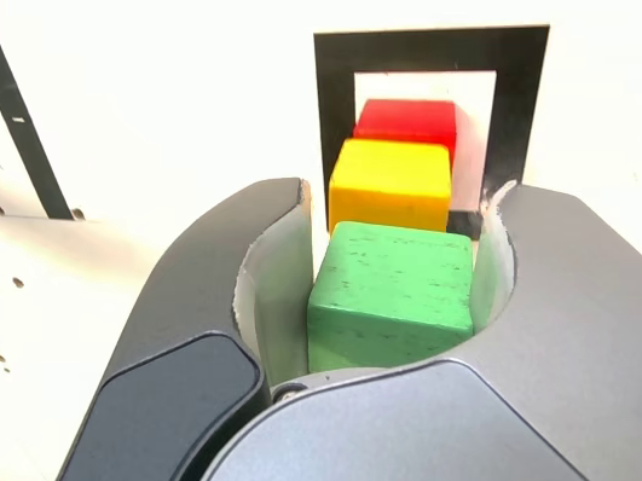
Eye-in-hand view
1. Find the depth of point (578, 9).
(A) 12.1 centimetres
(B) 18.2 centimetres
(B)
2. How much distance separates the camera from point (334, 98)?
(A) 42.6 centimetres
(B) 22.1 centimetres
(B)
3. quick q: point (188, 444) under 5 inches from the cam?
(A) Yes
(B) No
(A)
